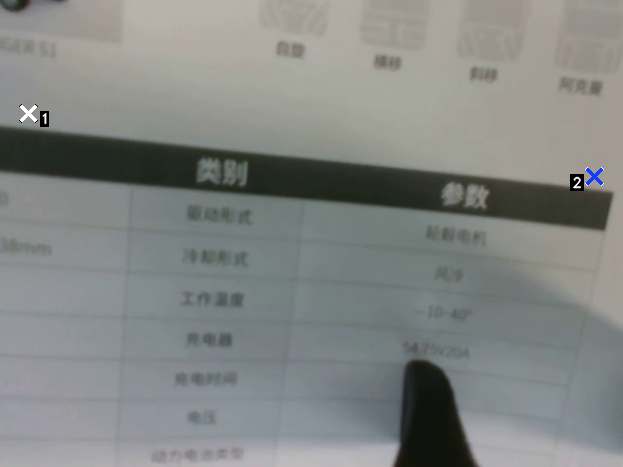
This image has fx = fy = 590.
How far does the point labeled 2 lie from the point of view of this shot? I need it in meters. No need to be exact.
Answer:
0.11 metres.
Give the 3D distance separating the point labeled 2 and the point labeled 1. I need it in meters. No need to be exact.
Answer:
0.10 metres.
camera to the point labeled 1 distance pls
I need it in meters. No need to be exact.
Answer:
0.10 metres.
